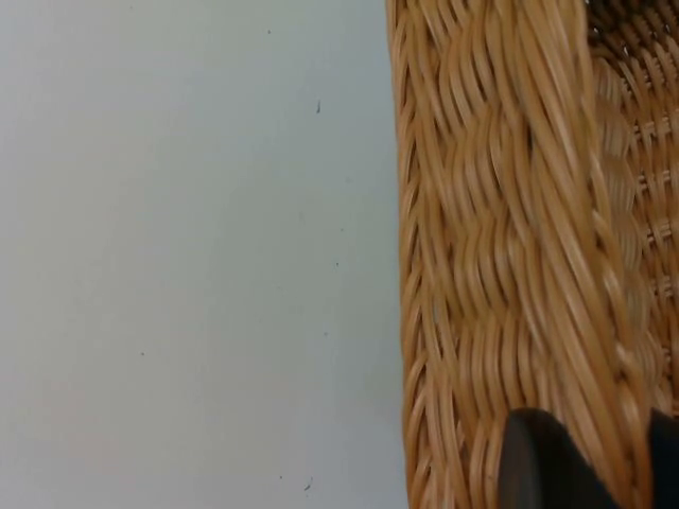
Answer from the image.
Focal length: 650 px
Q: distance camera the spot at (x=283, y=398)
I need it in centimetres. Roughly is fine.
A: 29
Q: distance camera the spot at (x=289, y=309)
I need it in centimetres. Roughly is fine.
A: 31
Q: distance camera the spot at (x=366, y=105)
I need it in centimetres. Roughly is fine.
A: 36
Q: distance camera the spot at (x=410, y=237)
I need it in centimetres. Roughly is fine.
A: 17
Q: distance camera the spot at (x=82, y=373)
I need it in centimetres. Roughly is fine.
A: 25
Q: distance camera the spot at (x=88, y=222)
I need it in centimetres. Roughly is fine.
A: 26
